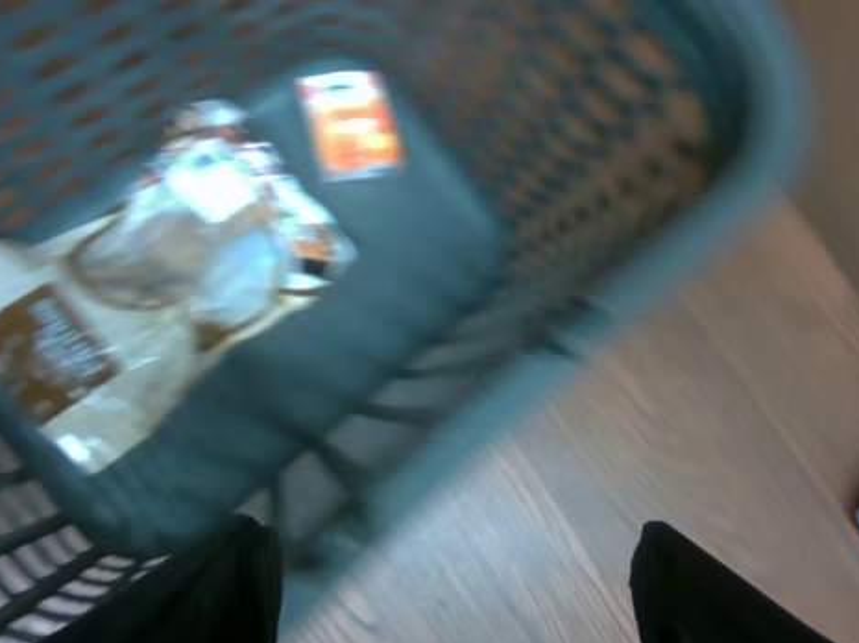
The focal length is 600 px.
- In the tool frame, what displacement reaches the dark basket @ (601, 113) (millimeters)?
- right by 77 millimeters, up by 37 millimeters, forward by 272 millimeters
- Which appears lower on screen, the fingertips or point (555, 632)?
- point (555, 632)
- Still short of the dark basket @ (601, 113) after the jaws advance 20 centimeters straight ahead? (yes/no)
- yes
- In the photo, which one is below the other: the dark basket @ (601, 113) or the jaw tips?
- the jaw tips
